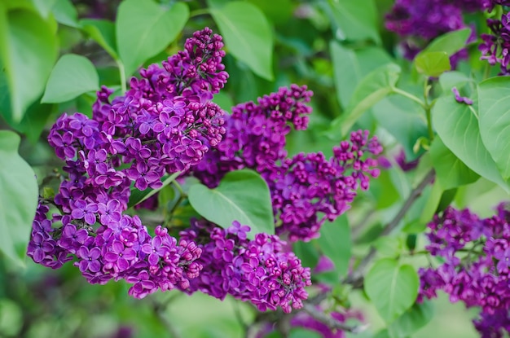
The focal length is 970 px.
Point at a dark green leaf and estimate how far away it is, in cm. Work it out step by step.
Location: (236, 202)
Opposite edges: (189, 192), (272, 209)
Span in the image = sqrt((272 - 189)^2 + (209 - 192)^2) = 85 px
True span ≈ 5.1 cm
Depth = focal length * true span / span in the image = 970 * 5.1 / 85 = 58.2 cm
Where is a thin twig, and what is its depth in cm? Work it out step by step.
Location: (388, 230)
Opposite edges: (350, 283), (433, 169)
Span in the image = sqrt((433 - 350)^2 + (283 - 169)^2) = 141 px
True span ≈ 10.6 cm
Depth = focal length * true span / span in the image = 970 * 10.6 / 141 = 72.9 cm
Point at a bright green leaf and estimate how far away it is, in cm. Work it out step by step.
Location: (464, 138)
Opposite edges: (437, 99), (507, 191)
Span in the image = sqrt((507 - 437)^2 + (191 - 99)^2) = 116 px
True span ≈ 7.1 cm
Depth = focal length * true span / span in the image = 970 * 7.1 / 116 = 59.4 cm
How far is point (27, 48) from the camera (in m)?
0.46
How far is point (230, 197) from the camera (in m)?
0.59
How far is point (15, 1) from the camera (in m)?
0.46
